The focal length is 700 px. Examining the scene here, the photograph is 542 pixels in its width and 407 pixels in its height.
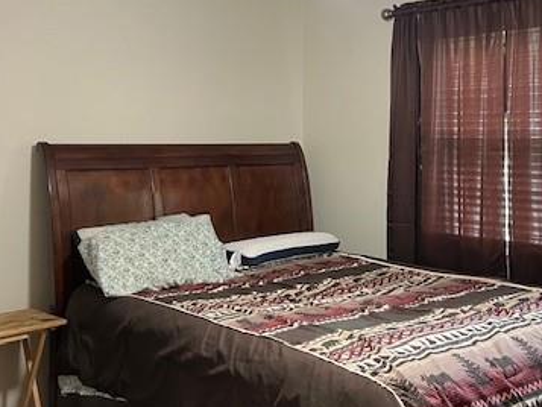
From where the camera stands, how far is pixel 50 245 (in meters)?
3.67

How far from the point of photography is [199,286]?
130 inches

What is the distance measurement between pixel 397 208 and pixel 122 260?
158 centimetres

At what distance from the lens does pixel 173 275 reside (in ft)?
10.9

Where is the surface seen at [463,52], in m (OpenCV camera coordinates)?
(1.03, -0.80, 3.63)

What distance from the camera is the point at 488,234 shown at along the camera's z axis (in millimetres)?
3591

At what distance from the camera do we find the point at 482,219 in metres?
3.61

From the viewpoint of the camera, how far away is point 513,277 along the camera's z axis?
3502mm

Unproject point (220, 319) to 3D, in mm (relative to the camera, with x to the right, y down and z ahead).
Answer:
(-180, 426, 2673)

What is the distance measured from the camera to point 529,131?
11.1 ft

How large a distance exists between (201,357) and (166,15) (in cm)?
222

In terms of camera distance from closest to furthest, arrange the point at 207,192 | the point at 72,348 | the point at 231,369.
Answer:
the point at 231,369 → the point at 72,348 → the point at 207,192

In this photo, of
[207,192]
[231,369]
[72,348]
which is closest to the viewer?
[231,369]

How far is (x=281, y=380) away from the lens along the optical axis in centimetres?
221

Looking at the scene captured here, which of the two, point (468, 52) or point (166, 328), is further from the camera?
point (468, 52)

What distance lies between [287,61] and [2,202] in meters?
2.00

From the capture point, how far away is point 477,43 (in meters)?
3.56

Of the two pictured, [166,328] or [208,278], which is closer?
[166,328]

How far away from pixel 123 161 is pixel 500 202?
197 centimetres

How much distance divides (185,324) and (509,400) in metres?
1.20

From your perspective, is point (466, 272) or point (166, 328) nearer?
point (166, 328)

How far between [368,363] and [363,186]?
2358 mm

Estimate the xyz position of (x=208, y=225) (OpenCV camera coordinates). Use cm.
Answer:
(-31, 11, 370)
